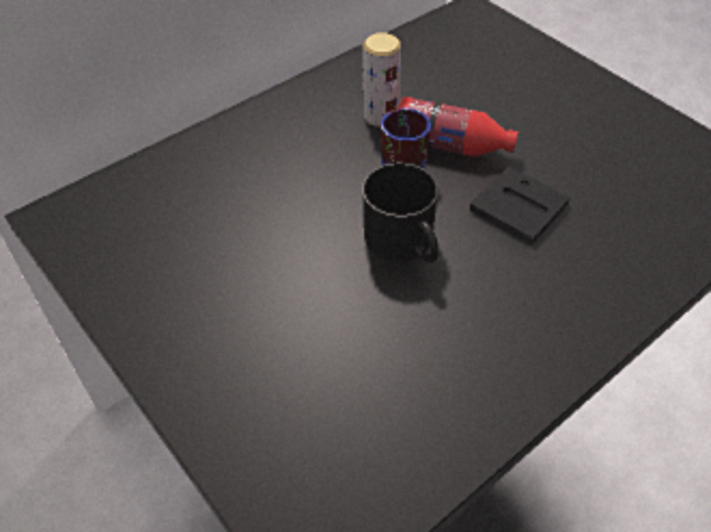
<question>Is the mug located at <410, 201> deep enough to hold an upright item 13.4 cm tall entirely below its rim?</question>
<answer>no</answer>
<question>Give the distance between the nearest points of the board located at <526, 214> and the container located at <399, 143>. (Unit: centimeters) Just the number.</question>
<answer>8.5</answer>
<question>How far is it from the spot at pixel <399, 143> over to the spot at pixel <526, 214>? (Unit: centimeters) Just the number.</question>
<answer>19.3</answer>
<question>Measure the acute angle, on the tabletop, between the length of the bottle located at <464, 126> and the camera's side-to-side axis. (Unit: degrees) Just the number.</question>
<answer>18</answer>
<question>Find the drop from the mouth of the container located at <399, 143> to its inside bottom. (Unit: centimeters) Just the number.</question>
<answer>8.0</answer>
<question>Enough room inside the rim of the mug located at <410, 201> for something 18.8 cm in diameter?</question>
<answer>no</answer>
